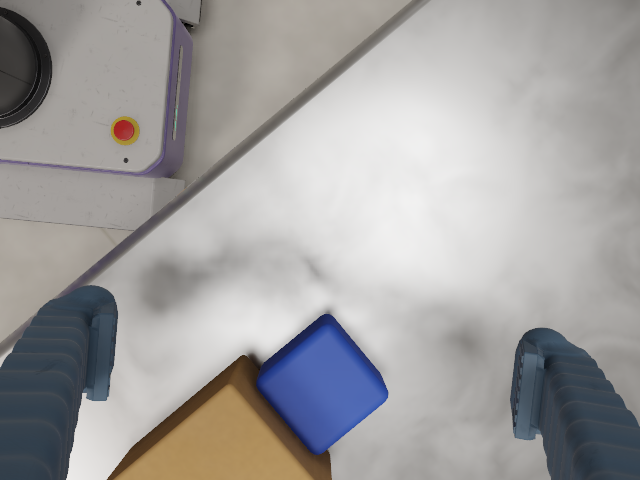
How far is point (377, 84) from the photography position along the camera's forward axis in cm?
39.2

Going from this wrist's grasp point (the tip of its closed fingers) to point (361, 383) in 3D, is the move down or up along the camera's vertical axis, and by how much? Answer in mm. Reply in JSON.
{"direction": "down", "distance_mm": 28}

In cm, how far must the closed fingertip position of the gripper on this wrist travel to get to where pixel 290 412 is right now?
7.6

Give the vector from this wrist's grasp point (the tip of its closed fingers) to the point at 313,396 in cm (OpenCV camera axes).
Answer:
(-0.2, 3.6, 5.8)

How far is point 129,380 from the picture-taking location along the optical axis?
0.400 metres

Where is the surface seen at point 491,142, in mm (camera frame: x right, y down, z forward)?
(112, -64, 395)

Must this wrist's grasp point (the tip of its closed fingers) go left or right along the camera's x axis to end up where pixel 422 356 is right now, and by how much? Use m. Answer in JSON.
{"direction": "right", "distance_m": 0.070}

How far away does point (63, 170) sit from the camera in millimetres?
1106

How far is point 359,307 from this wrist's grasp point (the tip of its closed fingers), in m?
0.106

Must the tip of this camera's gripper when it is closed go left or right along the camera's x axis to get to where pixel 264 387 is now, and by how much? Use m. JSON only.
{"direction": "left", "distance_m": 0.030}

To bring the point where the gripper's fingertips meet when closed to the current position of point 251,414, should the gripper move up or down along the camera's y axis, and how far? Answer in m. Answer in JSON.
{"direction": "down", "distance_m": 0.039}

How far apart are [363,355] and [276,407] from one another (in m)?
0.064

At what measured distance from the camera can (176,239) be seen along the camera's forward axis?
39.6cm

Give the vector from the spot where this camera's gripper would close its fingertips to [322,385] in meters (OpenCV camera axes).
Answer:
(0.004, 0.029, 0.058)

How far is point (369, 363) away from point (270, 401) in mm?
66

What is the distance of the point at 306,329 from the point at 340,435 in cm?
6.8

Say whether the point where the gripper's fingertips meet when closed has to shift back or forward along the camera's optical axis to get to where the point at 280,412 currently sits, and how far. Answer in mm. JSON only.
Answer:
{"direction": "forward", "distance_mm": 59}

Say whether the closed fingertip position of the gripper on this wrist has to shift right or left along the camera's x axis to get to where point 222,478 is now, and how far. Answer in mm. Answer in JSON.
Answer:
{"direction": "left", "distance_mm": 51}

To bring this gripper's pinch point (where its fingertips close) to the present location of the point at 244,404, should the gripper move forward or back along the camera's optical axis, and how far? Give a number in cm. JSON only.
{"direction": "forward", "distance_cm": 3.1}

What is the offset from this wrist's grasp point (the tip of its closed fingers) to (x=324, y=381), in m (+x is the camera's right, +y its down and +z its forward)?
(0.005, 0.027, 0.058)
